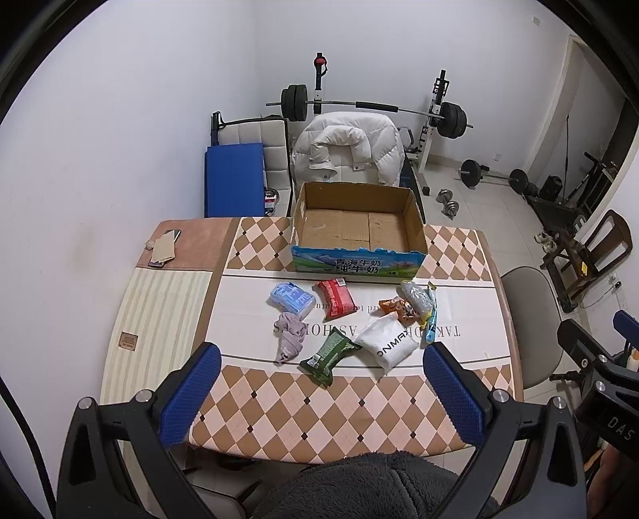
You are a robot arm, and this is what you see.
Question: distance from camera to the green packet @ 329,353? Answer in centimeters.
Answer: 48.6 cm

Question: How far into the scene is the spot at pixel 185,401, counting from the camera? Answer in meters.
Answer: 0.077 m

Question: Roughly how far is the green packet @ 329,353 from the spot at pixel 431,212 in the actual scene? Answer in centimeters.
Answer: 165.0 cm

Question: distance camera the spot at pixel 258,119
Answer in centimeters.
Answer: 100.6 cm

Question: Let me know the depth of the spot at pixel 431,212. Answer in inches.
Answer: 69.0 in

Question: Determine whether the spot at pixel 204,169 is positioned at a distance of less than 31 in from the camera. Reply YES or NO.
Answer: NO

